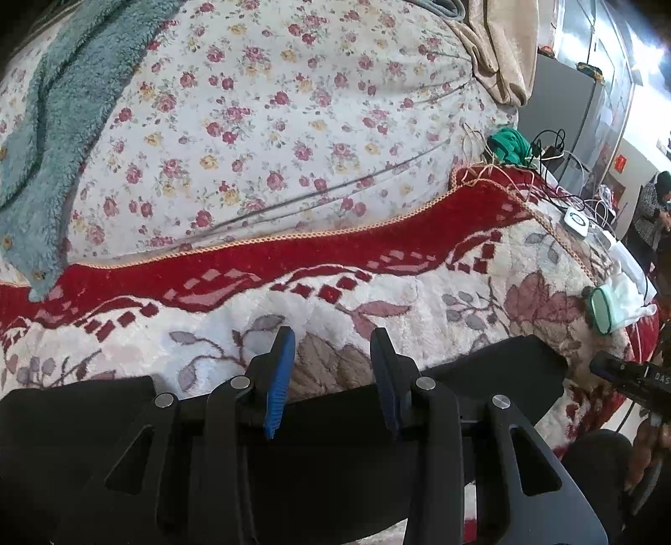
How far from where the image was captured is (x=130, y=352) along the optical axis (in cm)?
19.6

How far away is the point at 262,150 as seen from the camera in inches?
13.54

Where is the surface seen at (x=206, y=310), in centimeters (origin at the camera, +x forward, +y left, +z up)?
(25.6, 13.6, -3.8)

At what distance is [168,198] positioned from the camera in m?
0.31

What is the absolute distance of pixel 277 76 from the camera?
32.5 cm

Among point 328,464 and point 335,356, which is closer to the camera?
point 328,464

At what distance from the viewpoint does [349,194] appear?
16.00 inches

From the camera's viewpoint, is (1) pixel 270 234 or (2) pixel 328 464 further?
(1) pixel 270 234

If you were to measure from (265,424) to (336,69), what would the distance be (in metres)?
0.50

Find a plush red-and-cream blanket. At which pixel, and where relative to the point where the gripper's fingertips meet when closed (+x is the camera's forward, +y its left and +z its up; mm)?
(420, 294), offset (186, -112, 11)

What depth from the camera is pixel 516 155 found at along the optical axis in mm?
486

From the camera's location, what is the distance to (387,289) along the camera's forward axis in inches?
12.52

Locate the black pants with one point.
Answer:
[482,377]

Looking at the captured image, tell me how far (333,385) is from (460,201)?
1.310ft

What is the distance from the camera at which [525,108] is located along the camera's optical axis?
19.14 inches

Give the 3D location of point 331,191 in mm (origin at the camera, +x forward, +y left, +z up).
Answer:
(393, 1, 131)

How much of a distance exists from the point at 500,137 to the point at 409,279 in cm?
49.6

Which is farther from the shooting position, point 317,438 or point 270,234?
point 270,234

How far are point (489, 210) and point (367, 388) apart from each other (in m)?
0.38
